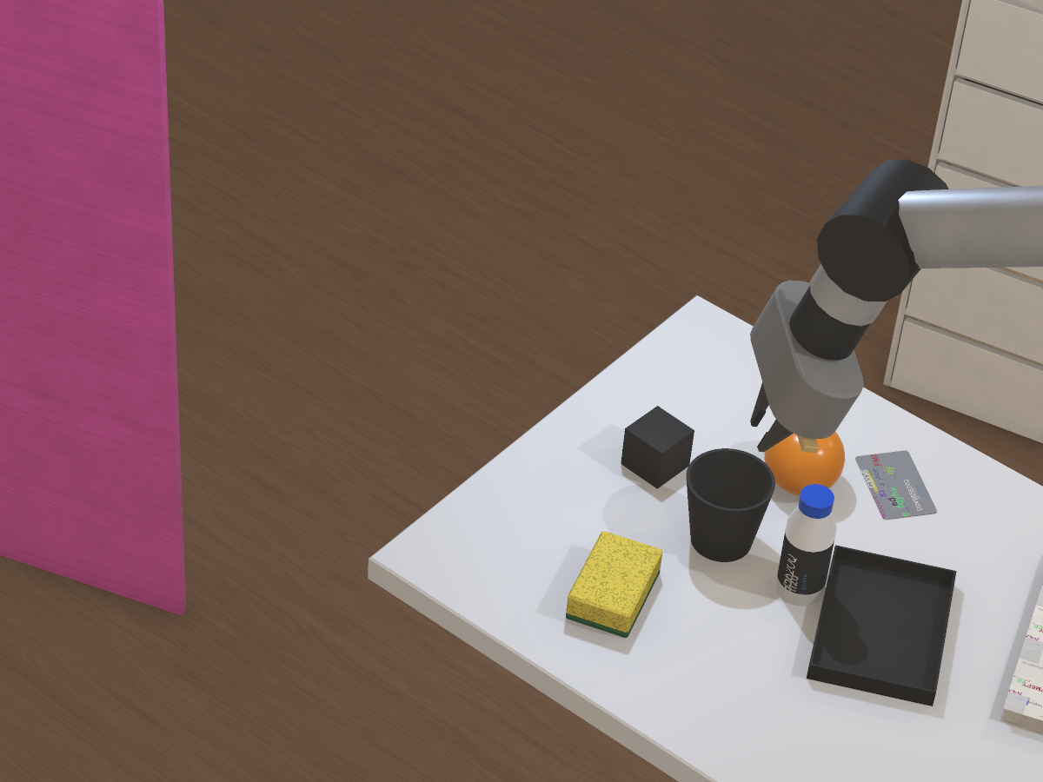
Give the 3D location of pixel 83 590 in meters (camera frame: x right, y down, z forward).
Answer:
(-0.590, 0.269, 3.562)

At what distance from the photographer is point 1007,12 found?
11.383ft

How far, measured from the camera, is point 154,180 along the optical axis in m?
3.045

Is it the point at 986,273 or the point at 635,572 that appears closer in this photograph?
the point at 635,572

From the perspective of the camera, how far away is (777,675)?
231.5 cm

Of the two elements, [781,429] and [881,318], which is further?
[881,318]

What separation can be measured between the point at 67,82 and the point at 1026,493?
3.924 feet

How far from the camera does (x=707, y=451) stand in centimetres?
240.7

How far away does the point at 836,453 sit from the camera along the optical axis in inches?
96.36

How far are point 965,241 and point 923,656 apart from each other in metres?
0.635

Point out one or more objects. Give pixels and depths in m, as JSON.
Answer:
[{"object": "sponge", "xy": [614, 584], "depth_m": 2.343}, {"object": "bottle", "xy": [807, 547], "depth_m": 2.329}]

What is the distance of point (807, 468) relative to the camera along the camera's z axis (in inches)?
95.97

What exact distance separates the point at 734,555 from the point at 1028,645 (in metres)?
0.275

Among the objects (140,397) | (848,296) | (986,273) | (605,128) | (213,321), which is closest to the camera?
(848,296)

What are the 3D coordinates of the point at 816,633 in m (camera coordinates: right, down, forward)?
(0.260, 0.214, 2.330)

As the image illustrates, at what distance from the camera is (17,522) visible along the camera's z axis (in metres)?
3.537

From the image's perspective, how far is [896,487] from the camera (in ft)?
8.197

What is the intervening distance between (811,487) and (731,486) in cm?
12.4
